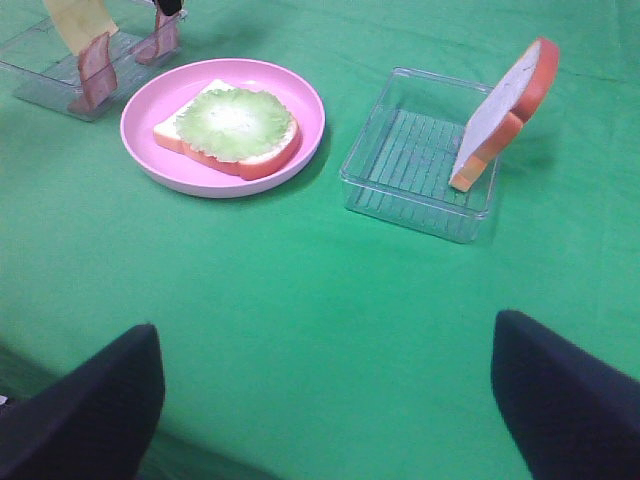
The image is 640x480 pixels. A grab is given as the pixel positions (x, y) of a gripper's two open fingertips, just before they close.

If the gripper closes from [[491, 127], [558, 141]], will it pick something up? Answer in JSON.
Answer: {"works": false, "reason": "misses"}

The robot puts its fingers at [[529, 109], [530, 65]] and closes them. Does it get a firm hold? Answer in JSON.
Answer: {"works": false, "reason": "too_narrow"}

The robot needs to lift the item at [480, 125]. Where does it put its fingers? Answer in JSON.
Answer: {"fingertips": [[497, 77], [564, 89]]}

